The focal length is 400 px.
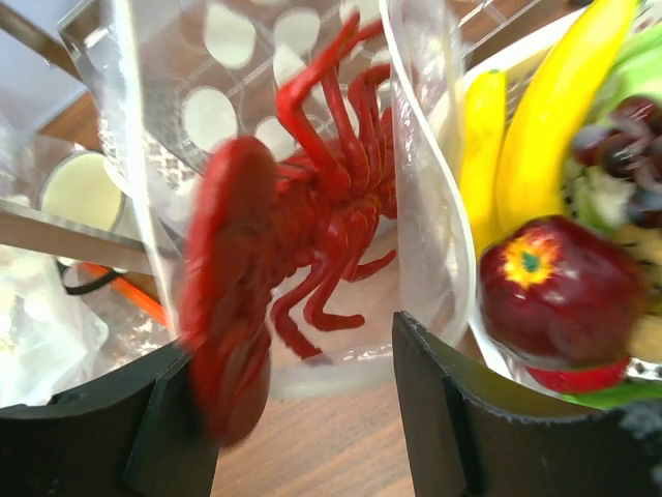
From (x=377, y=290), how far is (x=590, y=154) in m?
0.18

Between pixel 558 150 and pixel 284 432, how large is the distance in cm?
28.7

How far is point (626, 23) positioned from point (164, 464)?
0.25m

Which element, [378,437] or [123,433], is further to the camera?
[378,437]

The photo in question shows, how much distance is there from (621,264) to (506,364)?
81mm

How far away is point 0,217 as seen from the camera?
0.18m

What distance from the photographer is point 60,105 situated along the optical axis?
45.8 centimetres

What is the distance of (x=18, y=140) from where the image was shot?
1.359ft

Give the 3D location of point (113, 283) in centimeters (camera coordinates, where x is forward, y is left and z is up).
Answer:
(39.3, 22.1, -3.1)

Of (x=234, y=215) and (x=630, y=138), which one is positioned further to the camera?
(x=630, y=138)

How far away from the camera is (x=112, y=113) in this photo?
256 millimetres

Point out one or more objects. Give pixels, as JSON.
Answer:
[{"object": "lobster", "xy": [311, 207]}, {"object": "bag", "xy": [243, 35]}]

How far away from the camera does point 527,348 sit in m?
0.18

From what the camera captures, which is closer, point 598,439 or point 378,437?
point 598,439

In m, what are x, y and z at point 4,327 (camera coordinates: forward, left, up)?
(0.325, 0.272, -0.062)

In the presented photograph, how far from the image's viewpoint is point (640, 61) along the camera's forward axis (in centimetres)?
19.2

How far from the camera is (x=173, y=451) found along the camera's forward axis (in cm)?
8.7

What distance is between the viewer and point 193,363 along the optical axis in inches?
3.89
